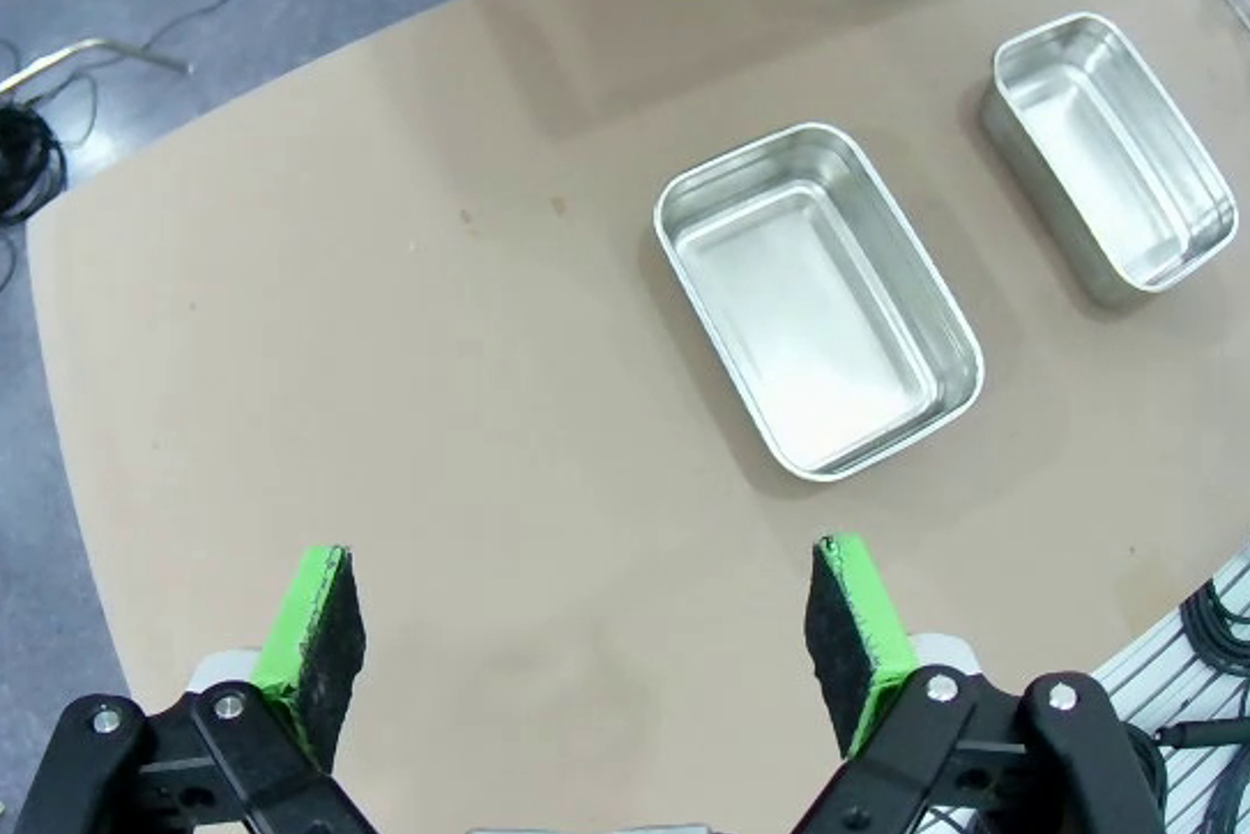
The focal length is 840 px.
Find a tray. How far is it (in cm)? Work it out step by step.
Position in the image: (845, 344)
Edge pixels: (719, 350), (920, 242)
Size in the image = sqrt((920 - 719)**2 + (350 - 242)**2) = 228 px
Physical size ~ 13.0 cm
Depth = focal length * physical size / size in the image = 840 * 13.0 / 228 = 47.9 cm
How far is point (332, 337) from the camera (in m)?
0.502
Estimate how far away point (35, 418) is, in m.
1.465
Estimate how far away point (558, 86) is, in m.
0.536
